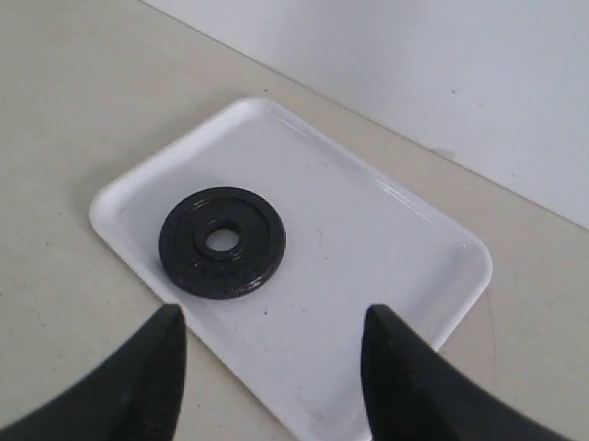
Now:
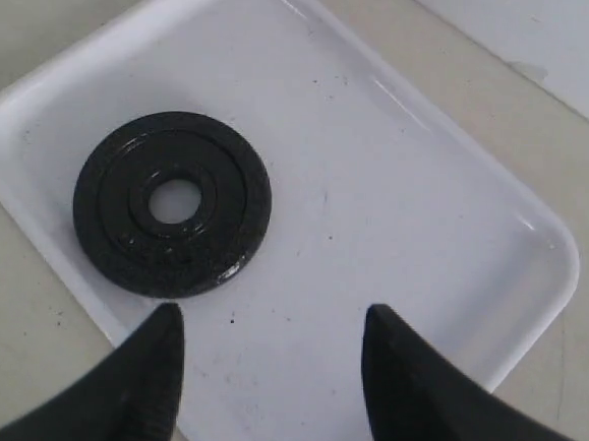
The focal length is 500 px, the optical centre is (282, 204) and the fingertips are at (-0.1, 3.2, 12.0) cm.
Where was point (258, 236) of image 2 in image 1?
[279, 258]
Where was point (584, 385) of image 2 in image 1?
[508, 340]
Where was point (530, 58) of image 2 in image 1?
[444, 145]
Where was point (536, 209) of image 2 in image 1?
[459, 232]
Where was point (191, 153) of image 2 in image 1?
[233, 210]
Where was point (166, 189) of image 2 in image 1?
[217, 234]
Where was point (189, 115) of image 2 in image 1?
[231, 188]
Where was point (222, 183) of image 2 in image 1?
[253, 227]
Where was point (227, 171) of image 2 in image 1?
[256, 219]
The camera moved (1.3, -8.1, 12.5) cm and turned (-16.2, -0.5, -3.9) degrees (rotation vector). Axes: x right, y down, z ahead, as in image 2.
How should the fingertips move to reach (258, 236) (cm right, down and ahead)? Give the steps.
In image 1: (279, 258)
Lens distortion: small
Corrected for the turn = (279, 258) rotated by (16.2, 0.5, 3.9) degrees = (285, 115)
Parallax in y = 115 − 236 = -121 px
Pixels from centre = 115 − 204 = -89 px
Depth = (focal length × move down − pixels from centre × move ahead) ÷ parallax = (500 × (-8.1) − (-89) × 12.5) ÷ (-121) = (-4050 − (-1112.5)) ÷ (-121) = -2937.5 ÷ (-121) = 24.3 cm
Right of the camera = (x − centre x) × depth ÷ focal length = (258 − 282) × 24.3 ÷ 500 = -1.2 cm
Down from the camera = (y − centre y) × depth ÷ focal length = (236 − 204) × 24.3 ÷ 500 = 1.6 cm
From the fingertips = (right, down, depth) − fingertips = (-1.2, 1.6, 24.3) − (-0.1, 3.2, 12.0) = (-1.1, -1.6, 12.3) cm
Would the fingertips close on that exact spot? no
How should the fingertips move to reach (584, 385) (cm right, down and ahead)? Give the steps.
In image 1: (508, 340)
Lens distortion: small
Corrected for the turn = (508, 340) rotated by (16.2, 0.5, 3.9) degrees = (500, 210)
Parallax in y = 210 − 385 = -175 px
Pixels from centre = 210 − 204 = 6 px
Depth = (focal length × move down − pixels from centre × move ahead) ÷ parallax = (500 × (-8.1) − 6 × 12.5) ÷ (-175) = (-4050 − 75) ÷ (-175) = -4125 ÷ (-175) = 23.6 cm
Right of the camera ≈ 14.1 cm
Down from the camera ≈ 8.4 cm
From the fingertips = (right, down, depth) − fingertips = (14.1, 8.4, 23.6) − (-0.1, 3.2, 12.0) = (14.2, 5.2, 11.6) cm
Would the fingertips close on that exact spot? no
